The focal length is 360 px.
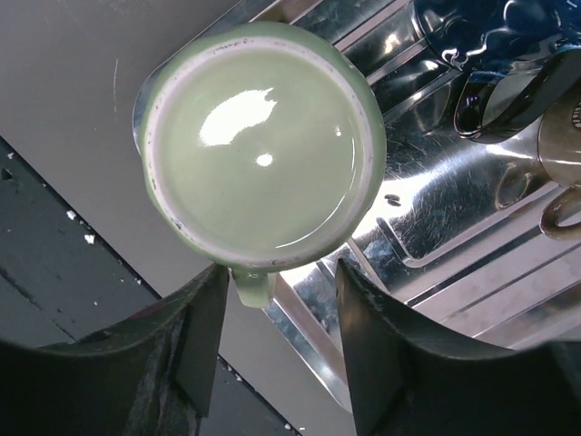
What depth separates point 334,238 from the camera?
0.385ft

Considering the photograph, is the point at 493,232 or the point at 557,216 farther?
the point at 493,232

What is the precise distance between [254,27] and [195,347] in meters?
0.090

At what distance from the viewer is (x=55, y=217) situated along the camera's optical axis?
209mm

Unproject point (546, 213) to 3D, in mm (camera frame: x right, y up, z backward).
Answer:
(137, 4, -188)

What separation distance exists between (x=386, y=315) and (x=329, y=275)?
130mm

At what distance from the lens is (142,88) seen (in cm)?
18.8

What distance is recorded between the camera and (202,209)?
0.116 m

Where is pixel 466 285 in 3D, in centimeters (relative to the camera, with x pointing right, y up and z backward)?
(11.0, -4.0, -22.0)

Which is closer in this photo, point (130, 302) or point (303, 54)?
point (303, 54)

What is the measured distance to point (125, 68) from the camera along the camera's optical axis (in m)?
0.185

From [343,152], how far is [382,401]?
0.068 meters

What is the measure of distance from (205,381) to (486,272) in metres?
0.185

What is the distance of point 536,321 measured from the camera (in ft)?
0.737

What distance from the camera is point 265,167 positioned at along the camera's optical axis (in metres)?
0.111

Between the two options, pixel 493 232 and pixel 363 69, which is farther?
pixel 493 232

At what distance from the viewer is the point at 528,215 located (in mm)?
207

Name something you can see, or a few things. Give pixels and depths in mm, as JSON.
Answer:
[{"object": "steel tray", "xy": [437, 227], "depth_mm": 210}, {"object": "pale green mug", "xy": [263, 145], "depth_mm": 110}]
